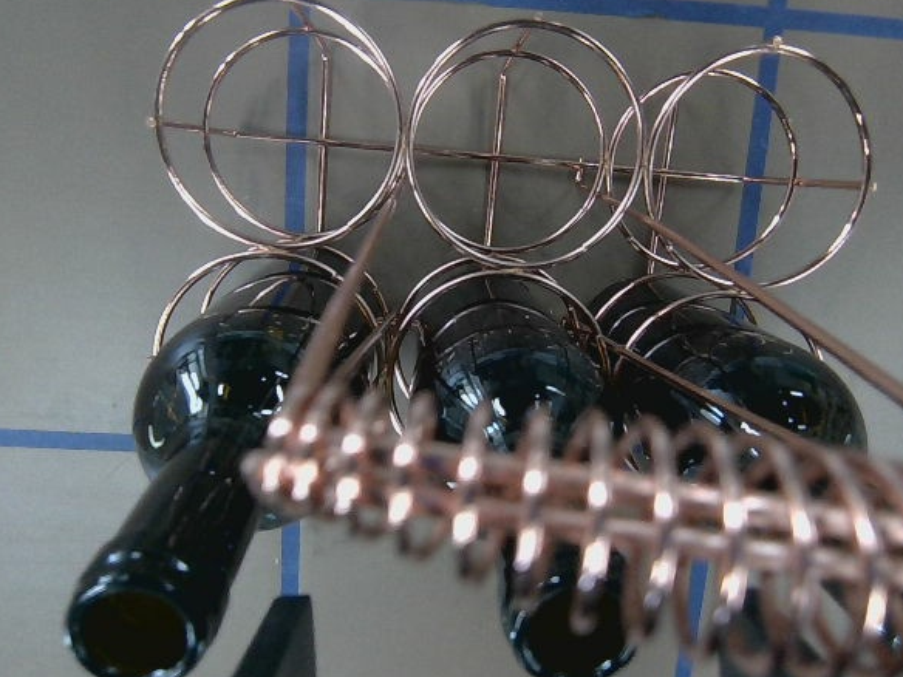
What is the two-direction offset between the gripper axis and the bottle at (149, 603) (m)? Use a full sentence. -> Aiming the tool tip at the bottle at (149, 603) without moving forward requires 0.069 m left and 0.015 m up.
